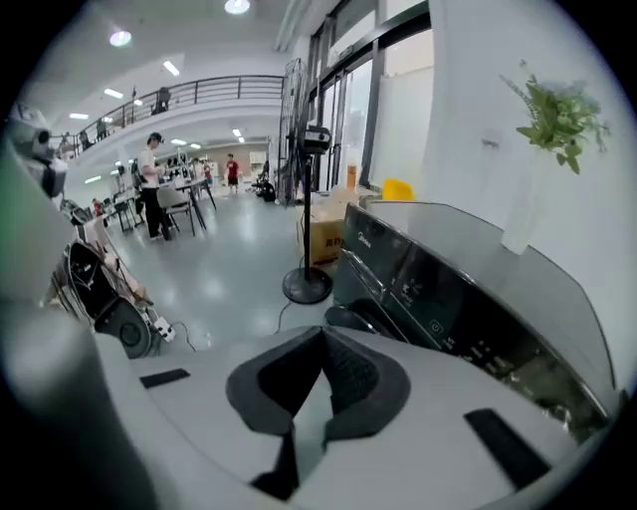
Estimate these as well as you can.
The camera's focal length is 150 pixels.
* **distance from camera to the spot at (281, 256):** 5.2 feet.
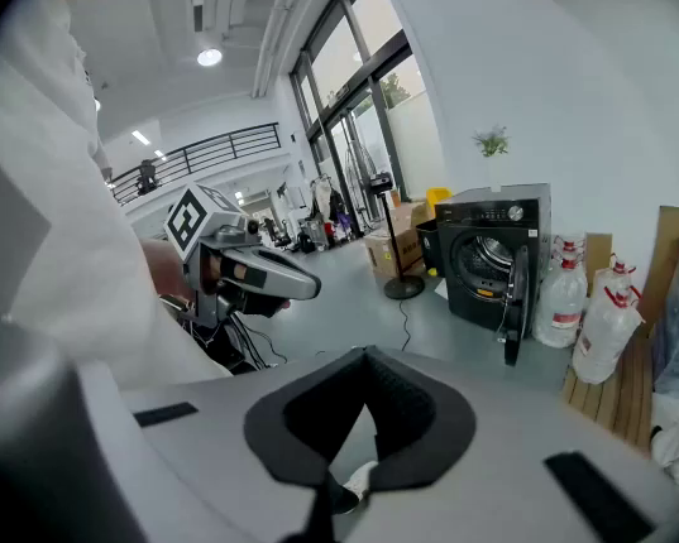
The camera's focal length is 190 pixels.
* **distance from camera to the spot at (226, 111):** 12.2 feet.
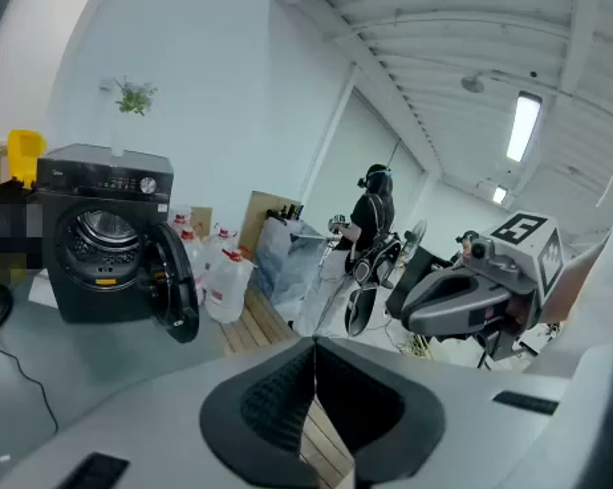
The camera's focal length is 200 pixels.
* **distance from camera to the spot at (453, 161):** 11.3 feet.
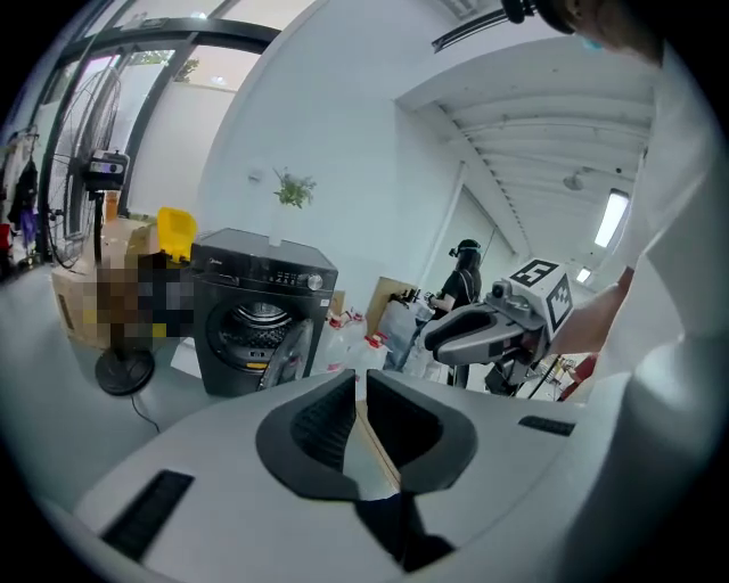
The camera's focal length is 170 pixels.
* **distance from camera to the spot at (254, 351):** 2.5 feet.
